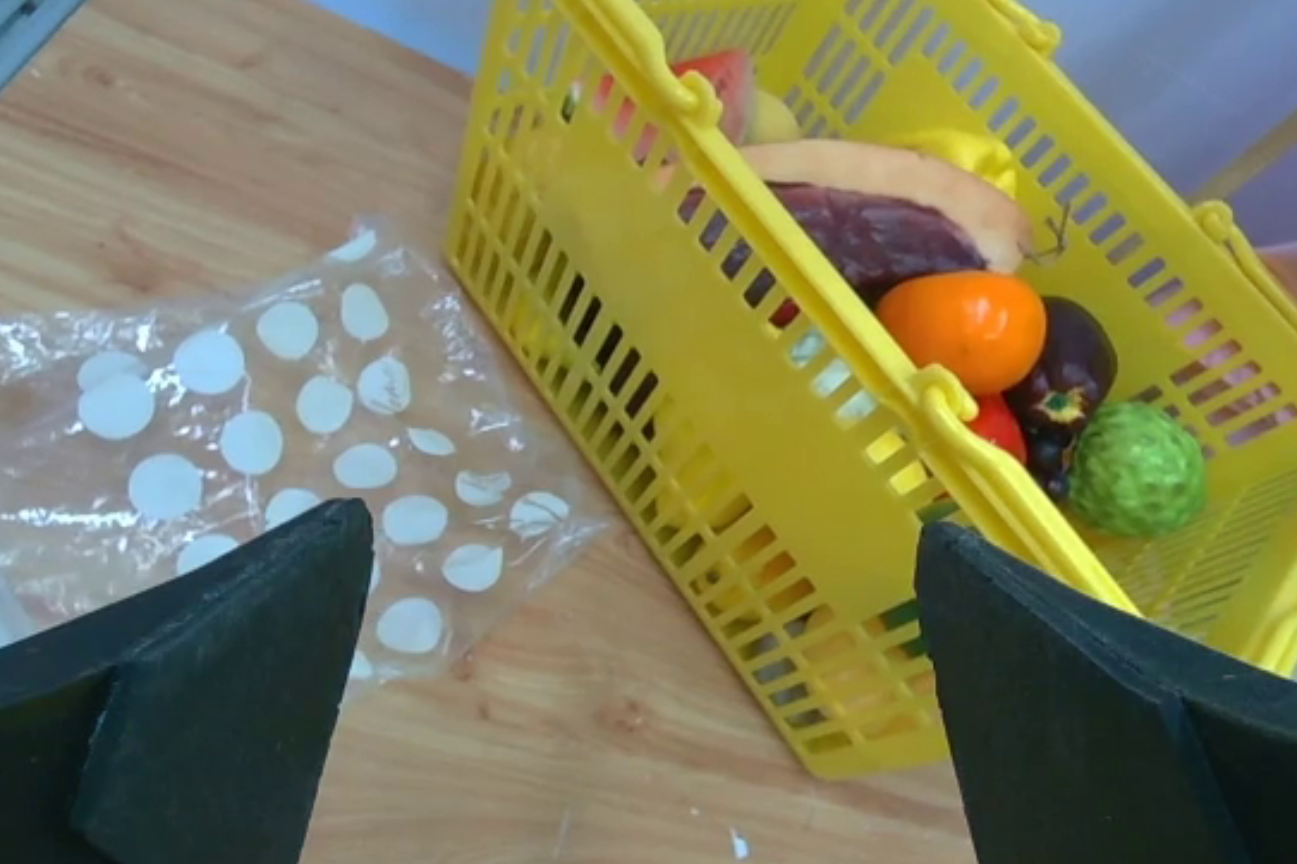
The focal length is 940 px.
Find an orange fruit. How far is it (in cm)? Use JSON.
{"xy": [963, 329], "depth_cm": 44.6}
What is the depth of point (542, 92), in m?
0.430
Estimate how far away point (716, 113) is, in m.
0.352
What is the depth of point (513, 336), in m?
0.545
